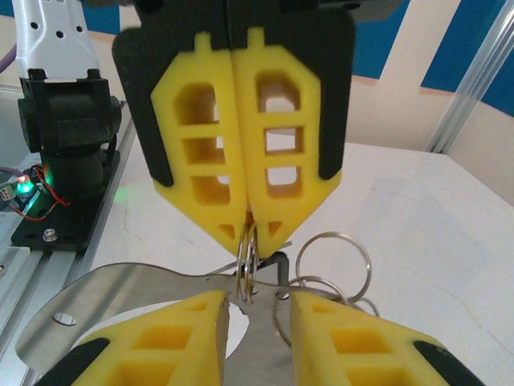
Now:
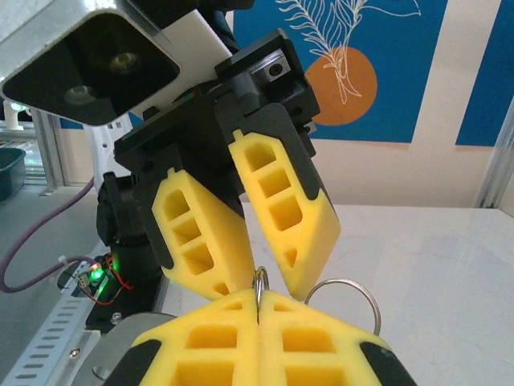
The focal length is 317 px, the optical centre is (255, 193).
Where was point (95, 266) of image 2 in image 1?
[22, 178]
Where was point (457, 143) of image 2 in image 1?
[422, 85]
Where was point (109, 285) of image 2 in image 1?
[41, 200]
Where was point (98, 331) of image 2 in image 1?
[27, 248]
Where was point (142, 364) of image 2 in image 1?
on the gripper
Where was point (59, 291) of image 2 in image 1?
out of view
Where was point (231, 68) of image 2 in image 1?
moved
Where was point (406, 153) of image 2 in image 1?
[373, 90]
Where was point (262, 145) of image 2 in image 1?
moved
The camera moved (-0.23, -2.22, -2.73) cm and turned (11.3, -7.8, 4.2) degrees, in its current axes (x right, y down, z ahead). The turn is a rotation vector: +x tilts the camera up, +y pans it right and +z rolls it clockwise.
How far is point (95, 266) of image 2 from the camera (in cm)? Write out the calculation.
Same point in image 1: (22, 178)
Lens distortion: small
With the camera's turn undone = (22, 178) rotated by (-11.3, 7.8, -4.2) degrees = (82, 254)
Parallax in x = 82 - 95 = -13 px
Pixels from centre = 82 - 255 = -173 px
Depth = (focal length * move right - pixels from centre * move ahead) / parallax = (317 * (-0.23) - (-173) * (-2.73)) / (-13) = (-72.91 - 472.29) / (-13) = -545.2 / (-13) = 41.9 cm
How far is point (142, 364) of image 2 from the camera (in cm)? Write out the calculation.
Same point in image 1: it moves with the camera, so can't triangulate
Estimated depth ≈ 5.7 cm
